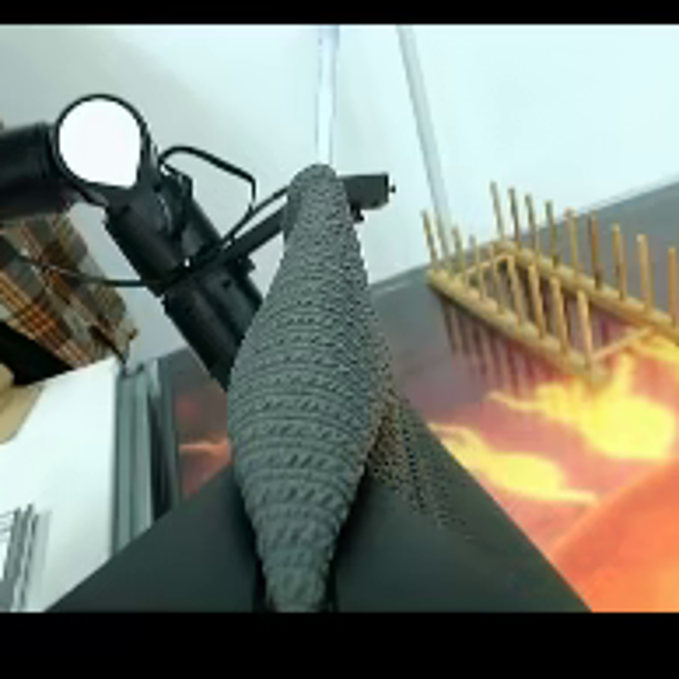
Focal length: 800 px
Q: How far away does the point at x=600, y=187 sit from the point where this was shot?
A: 125.0 cm
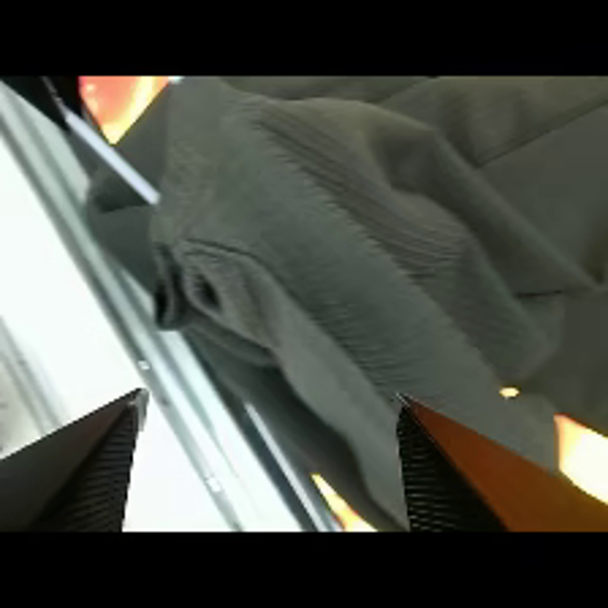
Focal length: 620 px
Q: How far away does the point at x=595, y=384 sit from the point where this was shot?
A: 42.7 cm
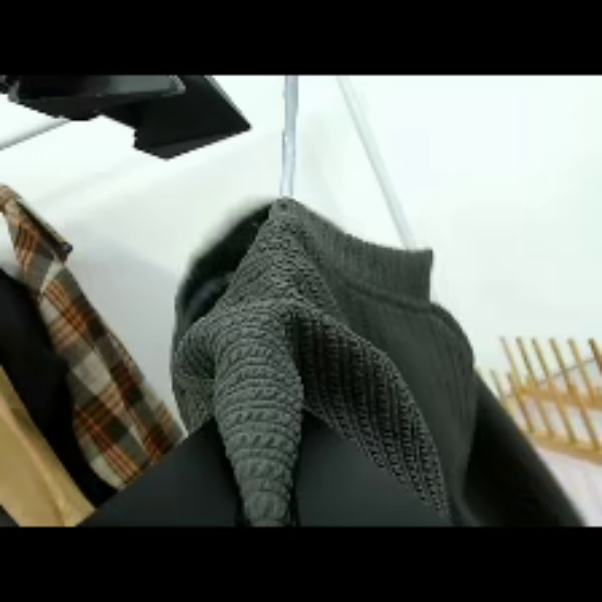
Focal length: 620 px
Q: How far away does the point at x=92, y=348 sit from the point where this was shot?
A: 110.7 cm
